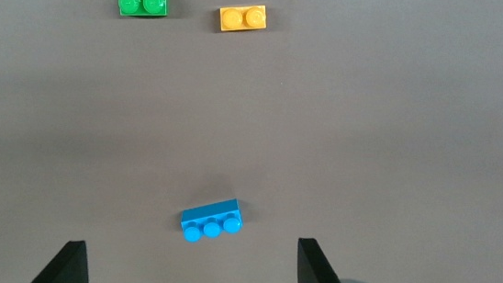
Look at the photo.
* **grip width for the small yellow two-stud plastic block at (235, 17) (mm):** 33
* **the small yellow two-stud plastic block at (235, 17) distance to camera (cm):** 48
